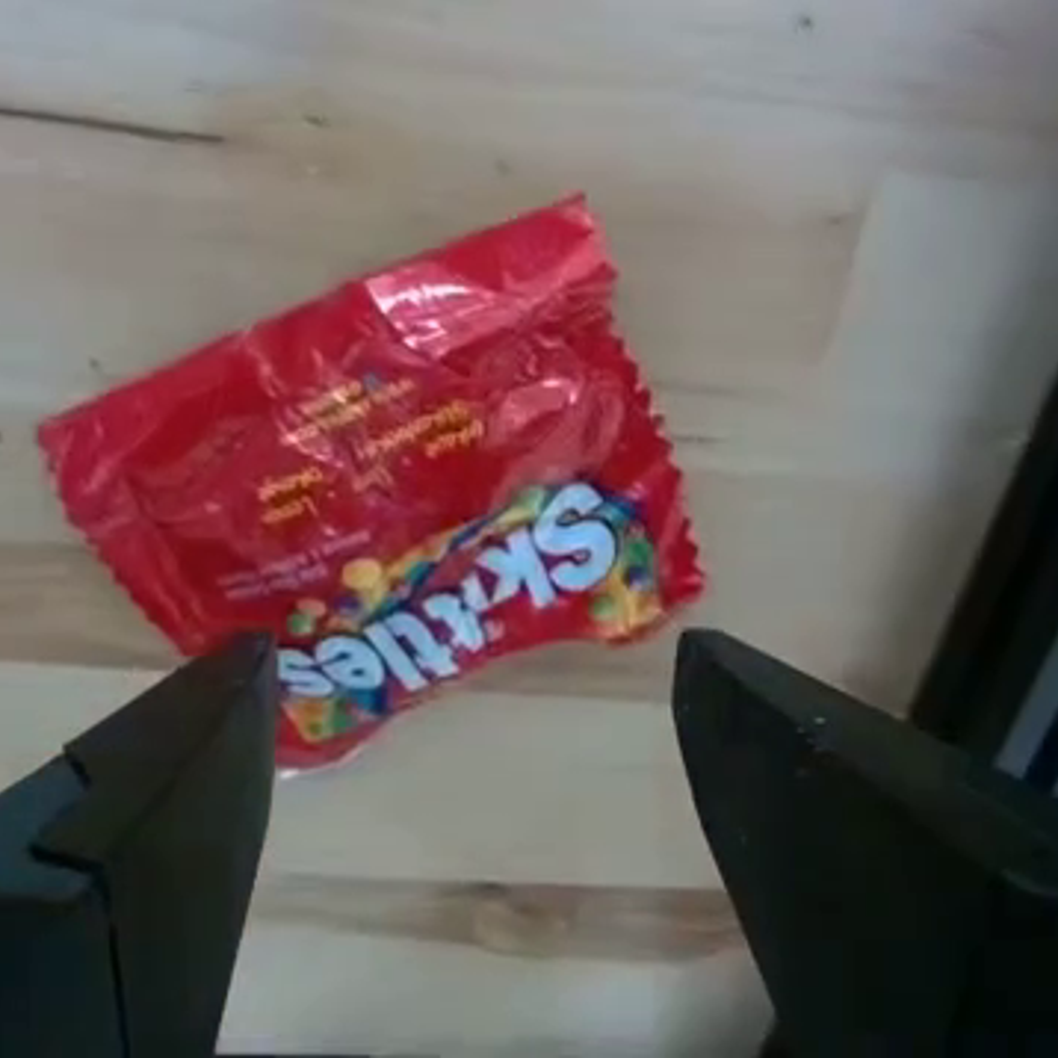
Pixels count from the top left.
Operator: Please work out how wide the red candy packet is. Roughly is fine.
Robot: 78 mm.
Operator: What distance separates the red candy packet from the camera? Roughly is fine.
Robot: 131 mm.
